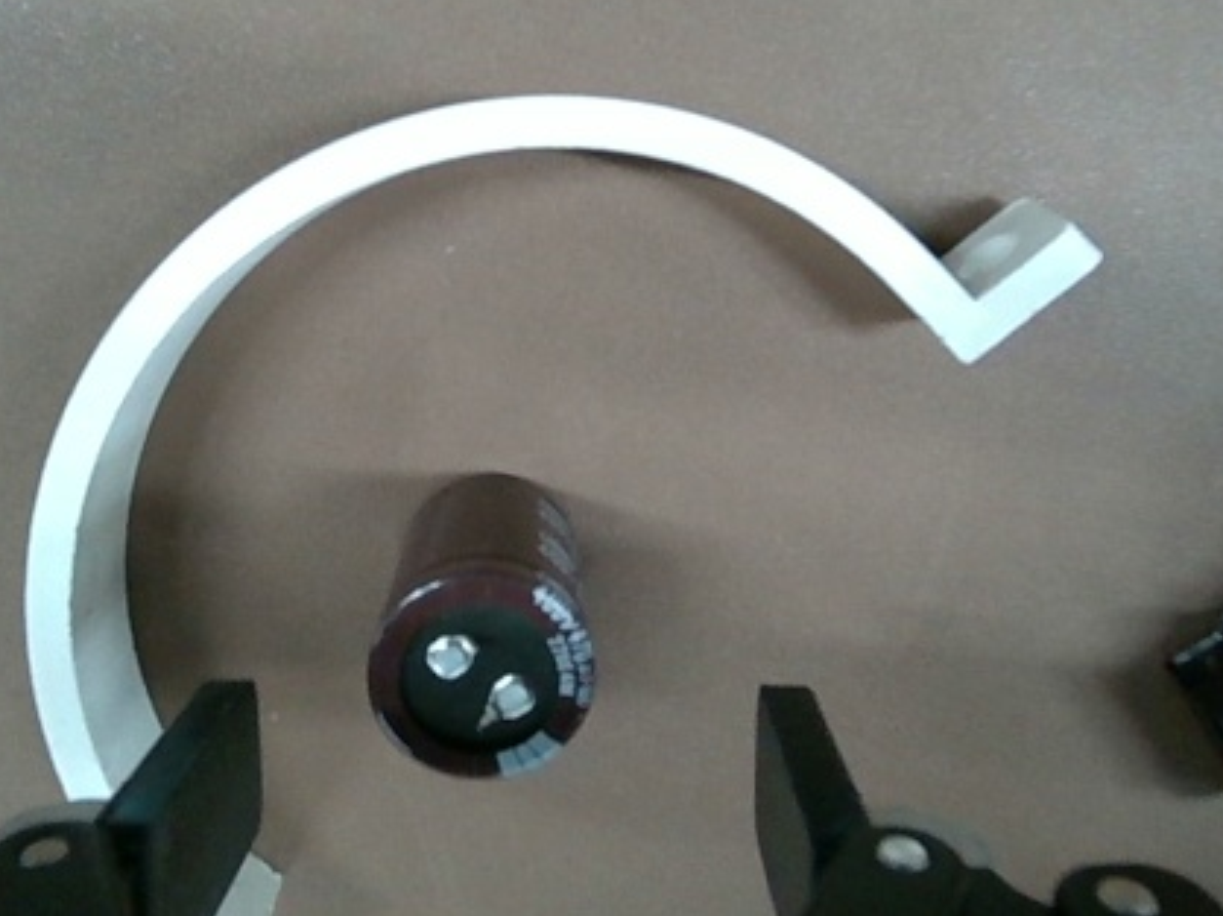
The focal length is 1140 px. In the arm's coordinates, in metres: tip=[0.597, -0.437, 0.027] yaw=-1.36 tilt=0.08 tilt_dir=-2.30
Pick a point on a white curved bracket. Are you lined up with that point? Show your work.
White curved bracket: pixel (232, 241)
Where the gripper would land: (508, 671)
Gap right in the picture ≈ -0.036 m
Gap up in the picture ≈ 0.078 m
Picture right, in the arm's axes = (cos(yaw), sin(yaw)) = (cos(-1.36), sin(-1.36)) = (0.209, -0.978)
Picture up, in the arm's axes = (-sin(yaw), cos(yaw)) = (0.978, 0.209)
Move = gap right × picture right + gap up × picture up = -0.036 × (0.209, -0.978) + 0.078 × (0.978, 0.209) = (0.069, 0.052) m
Goal = tip + move = (0.597, -0.437) + (0.069, 0.052) = (0.666, -0.385) m
Length of the move = √(0.069² + 0.052²) = 0.086 m
Lined up (within 0.02 m)? 0.086 ≥ 0.02, so no
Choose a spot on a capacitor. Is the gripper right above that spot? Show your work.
Capacitor: pixel (487, 627)
Where the gripper would land: (508, 671)
Gap right in the picture ≈ -0.001 m
Gap up in the picture ≈ 0.028 m
Picture right, in the arm's axes = (cos(yaw), sin(yaw)) = (cos(-1.36), sin(-1.36)) = (0.209, -0.978)
Picture up, in the arm's axes = (-sin(yaw), cos(yaw)) = (0.978, 0.209)
Move = gap right × picture right + gap up × picture up = -0.001 × (0.209, -0.978) + 0.028 × (0.978, 0.209) = (0.027, 0.007) m
Goal = tip + move = (0.597, -0.437) + (0.027, 0.007) = (0.624, -0.430) m
Length of the move = √(0.027² + 0.007²) = 0.028 m
Lined up (within 0.02 m)? 0.028 ≥ 0.02, so no
